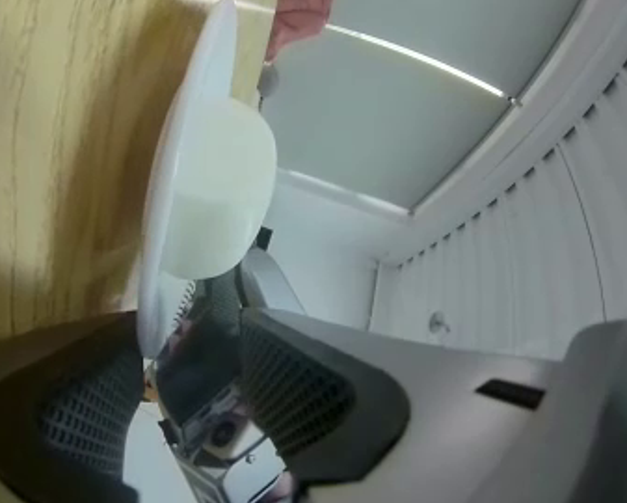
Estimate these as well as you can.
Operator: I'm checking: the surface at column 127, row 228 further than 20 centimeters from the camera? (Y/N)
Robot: N
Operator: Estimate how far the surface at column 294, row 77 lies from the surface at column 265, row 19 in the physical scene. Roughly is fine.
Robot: 213 centimeters
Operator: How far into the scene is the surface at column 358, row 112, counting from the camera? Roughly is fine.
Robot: 231 centimeters
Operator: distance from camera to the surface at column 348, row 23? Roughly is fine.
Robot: 161 centimeters
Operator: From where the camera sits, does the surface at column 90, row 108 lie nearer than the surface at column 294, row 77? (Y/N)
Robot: Y
